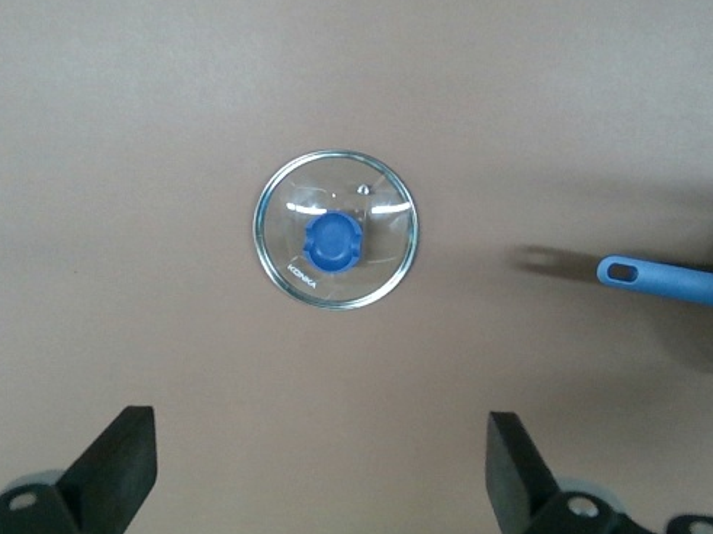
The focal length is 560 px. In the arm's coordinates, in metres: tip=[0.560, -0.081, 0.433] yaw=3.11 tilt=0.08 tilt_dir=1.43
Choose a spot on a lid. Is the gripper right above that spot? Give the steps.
Lid: at (336, 232)
Going straight down, the gripper lands at: (350, 230)
Gap right in the picture: about -0.013 m
Gap up in the picture: about -0.001 m
Picture right, in the arm's axes = (cos(yaw), sin(yaw)) = (cos(3.11), sin(3.11)) = (-1.000, 0.032)
Picture up, in the arm's axes = (-sin(yaw), cos(yaw)) = (-0.032, -1.000)
Move = gap right * picture right + gap up * picture up = -0.013 * (-1.000, 0.032) + (-0.001) * (-0.032, -1.000) = (0.013, 0.001) m
Goal = tip + move = (0.560, -0.081) + (0.013, 0.001) = (0.573, -0.080) m
Distance to move = sqrt(0.013^2 + 0.001^2) = 0.013 m
Lined up (within 0.02 m)? 0.013 < 0.02, so yes
